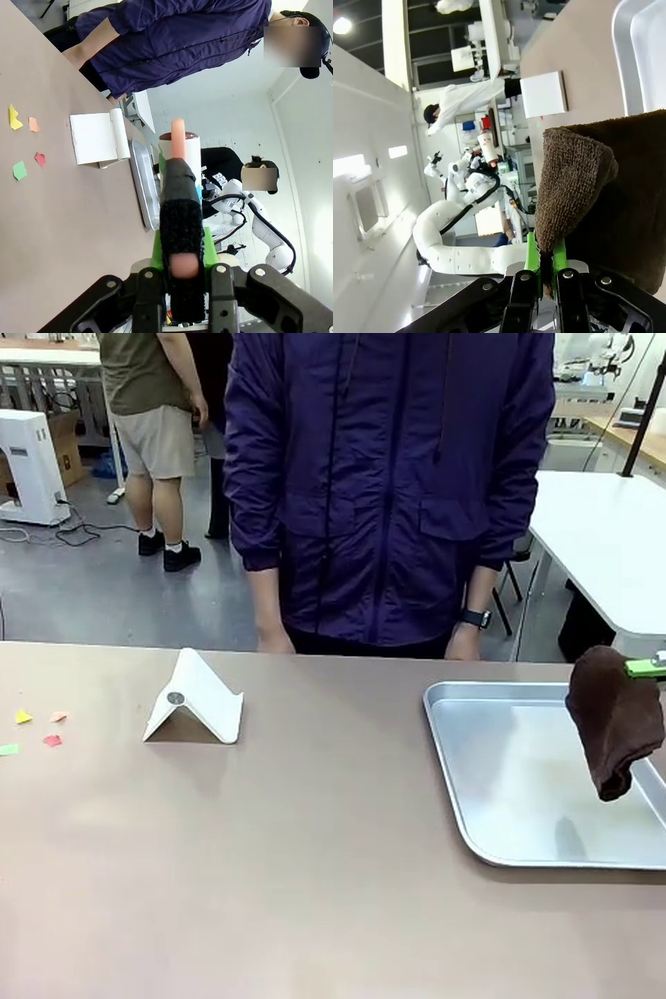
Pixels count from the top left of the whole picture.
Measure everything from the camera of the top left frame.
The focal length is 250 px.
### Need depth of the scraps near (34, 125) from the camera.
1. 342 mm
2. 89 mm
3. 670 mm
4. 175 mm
1. 342 mm

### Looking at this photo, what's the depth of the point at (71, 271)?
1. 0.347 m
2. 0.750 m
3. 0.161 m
1. 0.347 m

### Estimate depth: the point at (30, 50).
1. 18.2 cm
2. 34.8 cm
2. 34.8 cm

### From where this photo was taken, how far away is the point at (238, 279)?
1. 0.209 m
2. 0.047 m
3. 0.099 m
3. 0.099 m

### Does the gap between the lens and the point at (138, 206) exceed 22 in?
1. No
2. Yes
2. Yes

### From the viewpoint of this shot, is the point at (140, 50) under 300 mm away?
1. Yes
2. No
2. No

